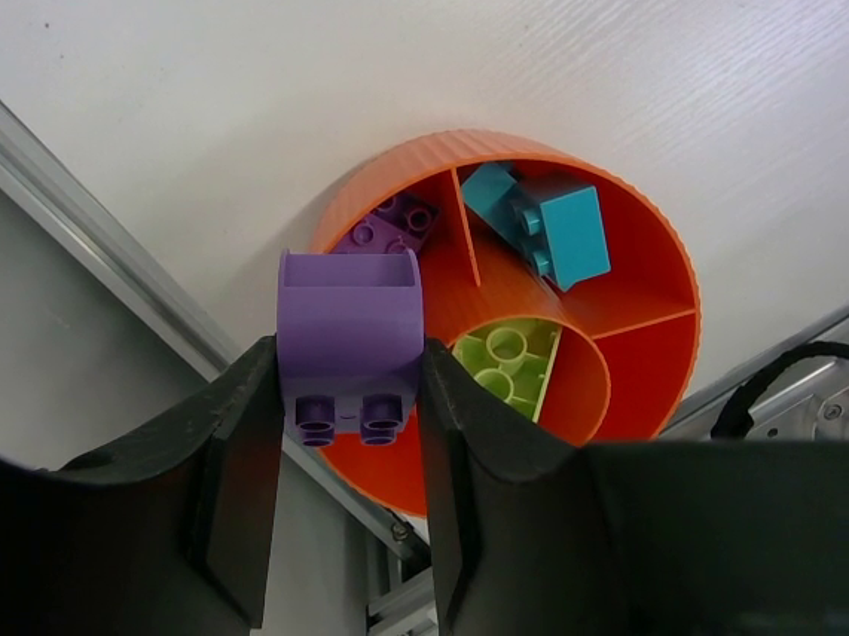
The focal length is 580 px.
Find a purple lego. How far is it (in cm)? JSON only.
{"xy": [348, 308], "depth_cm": 13.1}
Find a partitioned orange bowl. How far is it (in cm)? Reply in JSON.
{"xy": [629, 320], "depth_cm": 20.3}
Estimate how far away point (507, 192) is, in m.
0.222
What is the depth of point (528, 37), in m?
0.255
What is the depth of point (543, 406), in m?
0.227
